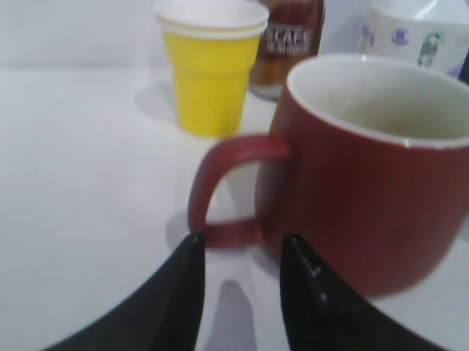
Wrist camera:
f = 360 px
If I want the jaws centered on the squat dark red ceramic cup seen at (x=363, y=175) vertically in the wrist view, how far up or down do I go? Answer: 1.1 inches up
How far is the small yellow paper cup seen at (x=212, y=36) displaced vertically from the end effector's aim, in the end effector frame? Answer: 2.8 inches up
Is the squat dark red ceramic cup seen at (x=363, y=175) right of the gripper or left of it? Answer: Right
Which side would I find the small yellow paper cup seen at (x=212, y=36) on relative to my fingers, left or right? Answer: Left
Give me the depth of the small yellow paper cup seen at (x=212, y=36). Answer: 8.0 inches
How far forward is the squat dark red ceramic cup seen at (x=363, y=175), measured from the fingertips along where the gripper points? Answer: 0.5 inches
